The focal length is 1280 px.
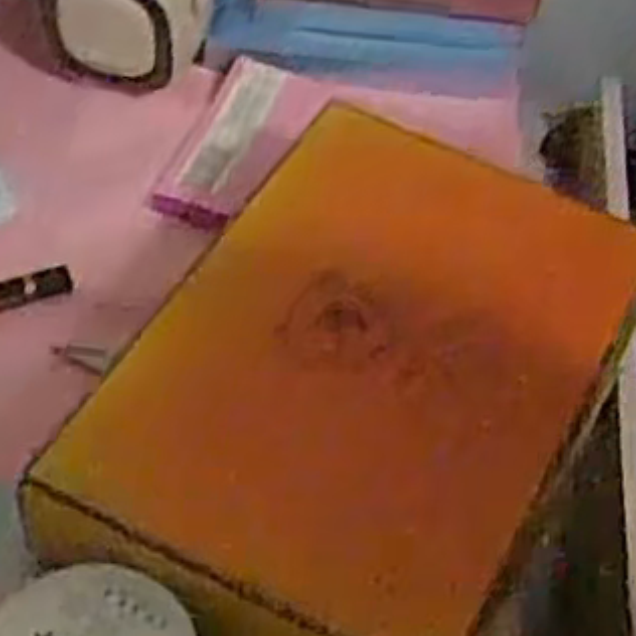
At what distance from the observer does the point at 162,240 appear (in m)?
0.75

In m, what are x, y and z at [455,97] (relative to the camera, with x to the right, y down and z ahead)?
(0.095, -0.152, 0.880)

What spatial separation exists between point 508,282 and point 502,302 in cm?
1.1

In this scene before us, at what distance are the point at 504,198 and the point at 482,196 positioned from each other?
12mm

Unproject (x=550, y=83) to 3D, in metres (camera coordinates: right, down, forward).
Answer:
(0.163, -0.164, 0.889)

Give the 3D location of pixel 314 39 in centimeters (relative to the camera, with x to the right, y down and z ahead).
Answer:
(-0.2, -18.3, 84.4)

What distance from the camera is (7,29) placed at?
85.4 cm

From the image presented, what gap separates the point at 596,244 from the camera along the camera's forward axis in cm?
66.8

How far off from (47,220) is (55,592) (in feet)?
0.86

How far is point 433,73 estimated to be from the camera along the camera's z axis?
0.87m

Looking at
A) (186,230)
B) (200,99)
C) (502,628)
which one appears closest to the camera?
(502,628)

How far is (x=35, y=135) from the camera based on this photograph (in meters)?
0.80

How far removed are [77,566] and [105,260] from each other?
8.96 inches

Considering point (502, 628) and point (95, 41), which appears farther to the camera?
point (95, 41)

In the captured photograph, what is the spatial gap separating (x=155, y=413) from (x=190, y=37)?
308mm

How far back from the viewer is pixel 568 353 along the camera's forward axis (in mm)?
638

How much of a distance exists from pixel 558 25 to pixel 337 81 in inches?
6.20

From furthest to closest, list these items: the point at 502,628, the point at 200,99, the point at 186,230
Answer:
1. the point at 200,99
2. the point at 186,230
3. the point at 502,628

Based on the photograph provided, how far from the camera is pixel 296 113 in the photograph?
819 millimetres

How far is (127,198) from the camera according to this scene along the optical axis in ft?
2.54

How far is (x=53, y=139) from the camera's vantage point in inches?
31.52

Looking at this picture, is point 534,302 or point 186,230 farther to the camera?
point 186,230
